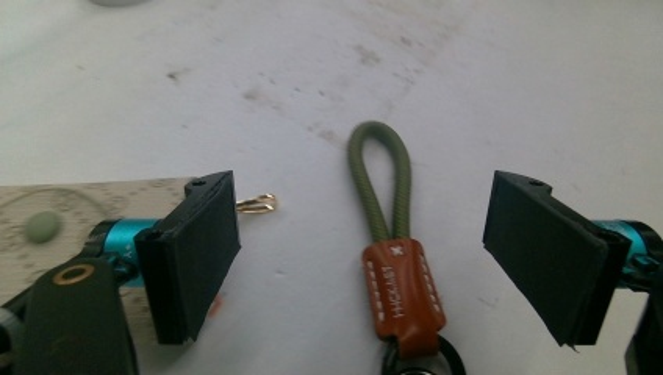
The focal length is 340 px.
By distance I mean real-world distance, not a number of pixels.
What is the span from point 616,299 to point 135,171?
8.22 inches

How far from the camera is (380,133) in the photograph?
17.3cm

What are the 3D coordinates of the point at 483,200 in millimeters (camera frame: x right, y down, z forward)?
(69, 6, 153)

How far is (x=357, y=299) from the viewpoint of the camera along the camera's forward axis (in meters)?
0.13

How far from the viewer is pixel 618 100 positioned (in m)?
0.19

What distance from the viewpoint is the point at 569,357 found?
11.8 centimetres

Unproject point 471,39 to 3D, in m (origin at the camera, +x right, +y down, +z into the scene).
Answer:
(0.092, -0.098, 0.223)

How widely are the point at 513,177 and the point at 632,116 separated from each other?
0.15 m

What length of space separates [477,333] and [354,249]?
0.05 m

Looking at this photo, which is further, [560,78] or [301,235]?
[560,78]

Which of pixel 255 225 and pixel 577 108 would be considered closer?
pixel 255 225

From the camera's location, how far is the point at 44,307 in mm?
55

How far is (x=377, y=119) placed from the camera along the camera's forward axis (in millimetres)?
180

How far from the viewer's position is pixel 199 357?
0.12 m

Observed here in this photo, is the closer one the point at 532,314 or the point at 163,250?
the point at 163,250

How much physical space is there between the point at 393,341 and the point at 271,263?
54 mm

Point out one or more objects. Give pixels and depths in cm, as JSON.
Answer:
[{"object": "gold clasp", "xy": [258, 205], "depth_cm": 14.9}, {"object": "keychain strap", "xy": [383, 194], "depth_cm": 15.5}]

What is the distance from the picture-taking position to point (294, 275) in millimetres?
133
